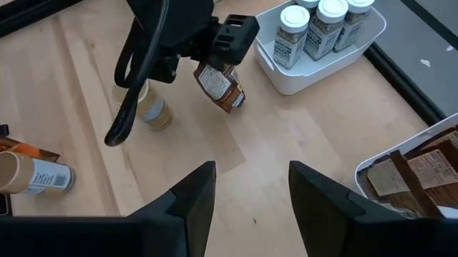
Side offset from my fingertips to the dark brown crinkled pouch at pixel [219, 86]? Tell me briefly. From here, 28mm to the left.
